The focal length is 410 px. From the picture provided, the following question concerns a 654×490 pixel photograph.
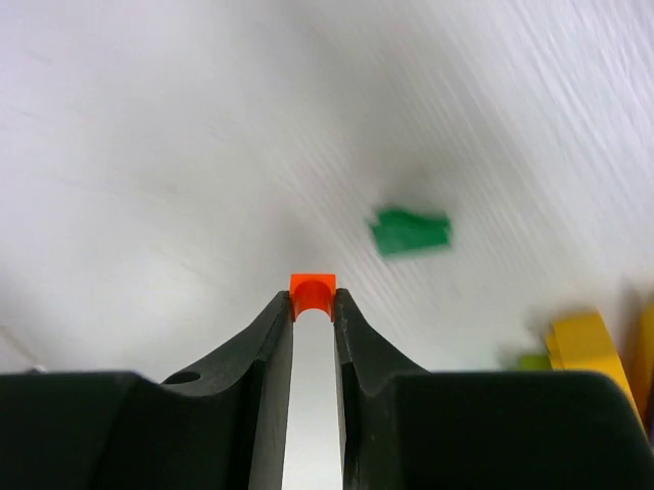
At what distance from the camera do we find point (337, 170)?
182 mm

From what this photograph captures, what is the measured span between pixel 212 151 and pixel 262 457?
15.8cm

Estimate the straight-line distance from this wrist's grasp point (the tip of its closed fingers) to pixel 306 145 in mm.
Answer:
73

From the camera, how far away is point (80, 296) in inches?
11.36

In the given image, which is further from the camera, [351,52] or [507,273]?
[507,273]

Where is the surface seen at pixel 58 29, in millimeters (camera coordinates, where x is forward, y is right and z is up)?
(193, -131, 106)

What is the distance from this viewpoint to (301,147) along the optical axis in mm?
182

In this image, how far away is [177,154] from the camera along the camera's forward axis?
20.5 centimetres

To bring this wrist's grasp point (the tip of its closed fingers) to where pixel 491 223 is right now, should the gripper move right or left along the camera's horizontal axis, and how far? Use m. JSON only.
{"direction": "right", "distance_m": 0.074}

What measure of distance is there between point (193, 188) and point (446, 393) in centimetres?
20.1

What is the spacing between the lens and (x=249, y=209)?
0.207 metres

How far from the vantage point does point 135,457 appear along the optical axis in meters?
0.034

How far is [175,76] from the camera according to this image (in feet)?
0.607

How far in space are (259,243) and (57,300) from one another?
19.1 centimetres

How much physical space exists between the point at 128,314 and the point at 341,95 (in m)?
0.215

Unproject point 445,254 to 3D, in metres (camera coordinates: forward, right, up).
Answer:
(0.184, 0.053, -0.003)

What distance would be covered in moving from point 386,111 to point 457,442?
151mm

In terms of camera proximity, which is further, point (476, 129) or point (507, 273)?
point (507, 273)

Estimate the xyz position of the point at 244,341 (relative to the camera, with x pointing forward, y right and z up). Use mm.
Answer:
(97, -20, -22)

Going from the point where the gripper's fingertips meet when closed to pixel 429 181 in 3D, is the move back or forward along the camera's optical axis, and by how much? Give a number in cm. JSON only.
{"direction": "forward", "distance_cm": 2.2}

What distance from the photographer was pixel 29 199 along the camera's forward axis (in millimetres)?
257

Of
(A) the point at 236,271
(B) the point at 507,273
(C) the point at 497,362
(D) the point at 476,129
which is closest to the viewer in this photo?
(D) the point at 476,129

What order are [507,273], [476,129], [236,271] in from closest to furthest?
1. [476,129]
2. [507,273]
3. [236,271]

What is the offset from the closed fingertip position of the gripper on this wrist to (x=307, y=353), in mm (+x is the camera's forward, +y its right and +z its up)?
(93, -8, -44)

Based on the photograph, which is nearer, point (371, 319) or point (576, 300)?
point (576, 300)

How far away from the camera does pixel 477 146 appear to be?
158 mm
